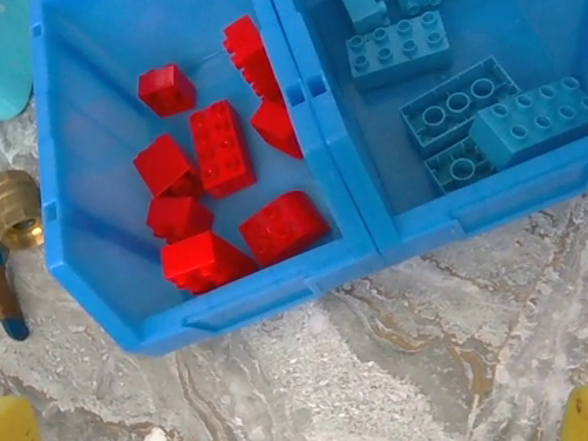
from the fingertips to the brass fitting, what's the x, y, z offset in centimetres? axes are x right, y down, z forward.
[-20.8, -2.8, 30.0]
